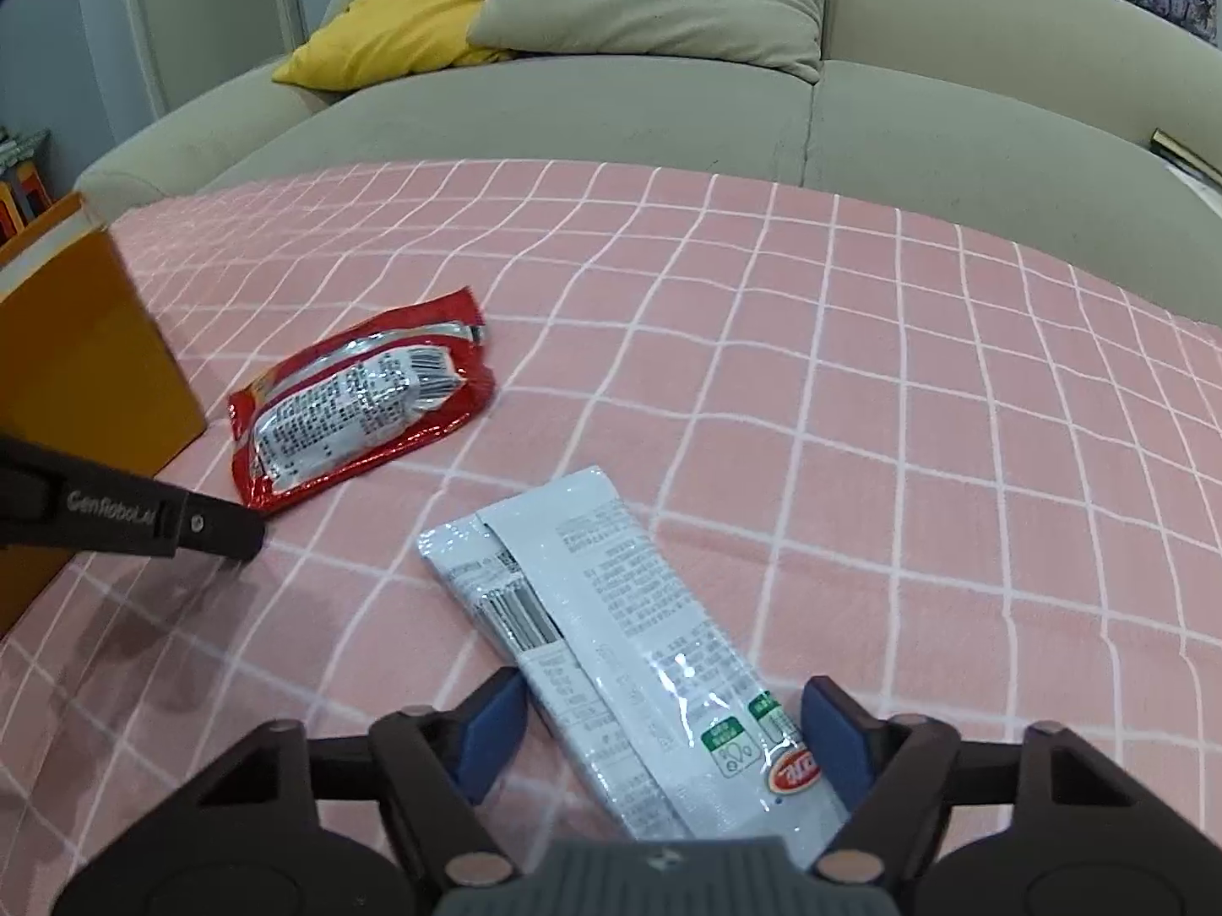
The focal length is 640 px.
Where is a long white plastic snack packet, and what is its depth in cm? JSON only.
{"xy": [673, 728], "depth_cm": 13.6}
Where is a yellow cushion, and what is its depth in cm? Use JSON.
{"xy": [405, 26], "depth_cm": 61.2}
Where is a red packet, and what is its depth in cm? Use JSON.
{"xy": [382, 388], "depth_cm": 21.1}
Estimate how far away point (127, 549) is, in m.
0.11
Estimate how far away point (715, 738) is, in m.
0.14
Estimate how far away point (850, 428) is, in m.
0.23
